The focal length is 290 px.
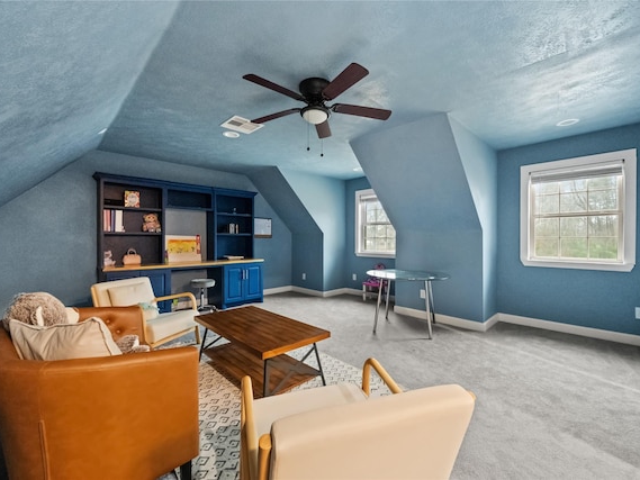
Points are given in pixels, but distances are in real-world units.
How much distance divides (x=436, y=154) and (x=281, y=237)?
3945 mm

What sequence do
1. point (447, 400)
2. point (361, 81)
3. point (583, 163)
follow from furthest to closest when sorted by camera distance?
point (583, 163) > point (361, 81) > point (447, 400)

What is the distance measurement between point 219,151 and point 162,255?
71.5 inches

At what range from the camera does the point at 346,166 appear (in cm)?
517

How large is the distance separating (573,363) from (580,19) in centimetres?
286

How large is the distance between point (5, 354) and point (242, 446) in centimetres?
101

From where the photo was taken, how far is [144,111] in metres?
2.95

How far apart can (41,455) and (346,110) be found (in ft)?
8.29

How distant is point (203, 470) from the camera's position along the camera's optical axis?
1543mm

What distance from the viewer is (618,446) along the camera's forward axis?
1.66m

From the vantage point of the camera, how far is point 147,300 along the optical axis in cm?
313

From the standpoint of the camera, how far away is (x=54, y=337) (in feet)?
4.25

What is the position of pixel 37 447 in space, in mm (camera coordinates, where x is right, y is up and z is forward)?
(-1036, -765, 1092)

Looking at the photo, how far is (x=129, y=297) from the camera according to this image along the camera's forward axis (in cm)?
299

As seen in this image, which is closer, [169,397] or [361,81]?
[169,397]

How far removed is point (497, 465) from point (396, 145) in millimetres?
3111

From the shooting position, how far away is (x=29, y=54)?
1208 millimetres

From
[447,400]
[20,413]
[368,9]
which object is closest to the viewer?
[447,400]

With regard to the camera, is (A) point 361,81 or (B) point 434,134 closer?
(A) point 361,81

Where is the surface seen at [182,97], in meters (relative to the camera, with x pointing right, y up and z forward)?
(-1.23, 1.29, 2.64)

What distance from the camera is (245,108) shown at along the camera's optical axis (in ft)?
9.42

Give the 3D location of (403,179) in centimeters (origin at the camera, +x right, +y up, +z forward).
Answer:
(112, 81, 387)
